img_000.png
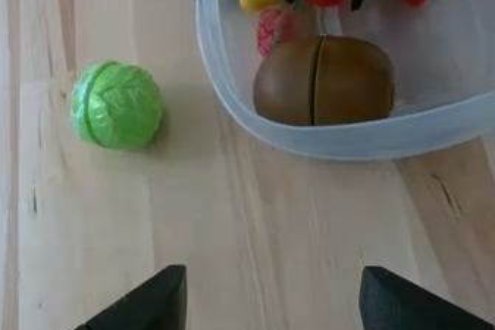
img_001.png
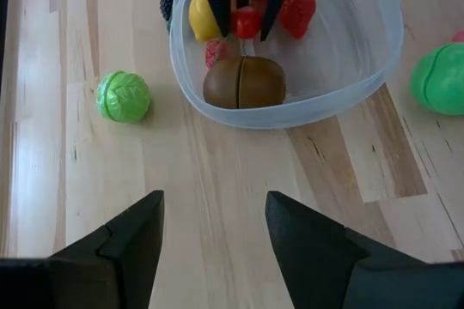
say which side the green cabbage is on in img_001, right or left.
left
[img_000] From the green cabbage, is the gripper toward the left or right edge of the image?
right
